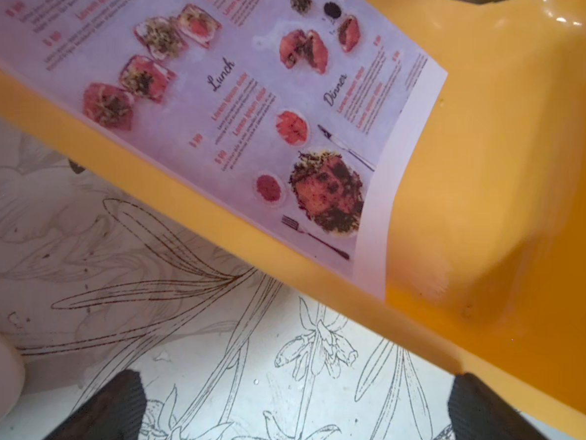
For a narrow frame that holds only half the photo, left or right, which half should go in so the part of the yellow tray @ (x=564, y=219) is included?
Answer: right
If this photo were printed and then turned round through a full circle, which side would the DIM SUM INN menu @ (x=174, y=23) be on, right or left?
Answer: left
